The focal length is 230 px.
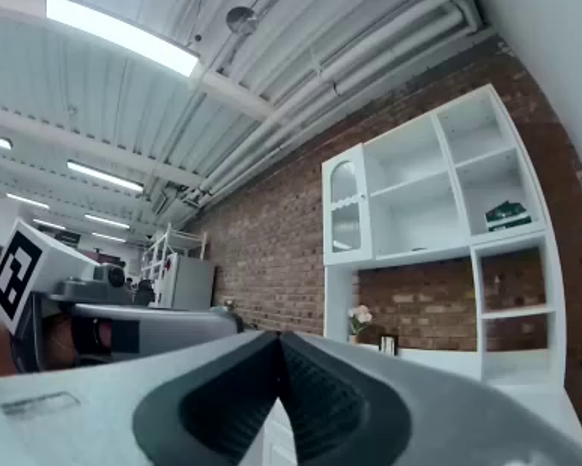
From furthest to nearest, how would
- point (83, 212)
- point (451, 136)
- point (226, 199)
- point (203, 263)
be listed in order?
1. point (83, 212)
2. point (226, 199)
3. point (203, 263)
4. point (451, 136)

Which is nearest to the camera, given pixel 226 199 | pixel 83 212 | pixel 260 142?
pixel 260 142

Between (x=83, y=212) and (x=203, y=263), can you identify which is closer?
(x=203, y=263)

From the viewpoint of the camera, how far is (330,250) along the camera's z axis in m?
1.255

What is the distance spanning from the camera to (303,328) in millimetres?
1732

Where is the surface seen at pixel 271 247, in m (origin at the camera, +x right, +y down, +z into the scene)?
(-0.198, 0.147, 2.304)

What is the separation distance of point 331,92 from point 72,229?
628.8cm

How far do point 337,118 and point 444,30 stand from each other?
111.2 centimetres

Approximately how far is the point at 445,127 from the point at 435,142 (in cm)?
13.9

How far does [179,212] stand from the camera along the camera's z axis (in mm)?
4440

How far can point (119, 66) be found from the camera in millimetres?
1633

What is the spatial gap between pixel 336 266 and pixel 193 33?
2116 mm

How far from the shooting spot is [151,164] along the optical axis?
317.6cm

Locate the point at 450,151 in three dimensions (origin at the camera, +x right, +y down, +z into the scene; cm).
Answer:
(70.7, -35.0, 85.6)

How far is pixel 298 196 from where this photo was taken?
216.1 cm

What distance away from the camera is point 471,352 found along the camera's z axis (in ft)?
2.627

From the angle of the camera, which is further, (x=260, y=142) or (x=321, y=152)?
(x=260, y=142)

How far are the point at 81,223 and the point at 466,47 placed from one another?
23.292ft

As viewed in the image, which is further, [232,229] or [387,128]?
[232,229]

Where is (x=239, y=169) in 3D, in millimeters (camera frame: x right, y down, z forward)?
(-632, -789, 2702)

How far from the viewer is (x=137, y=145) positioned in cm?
286.7

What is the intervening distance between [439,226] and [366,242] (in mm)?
405

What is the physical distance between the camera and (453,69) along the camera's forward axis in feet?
3.747
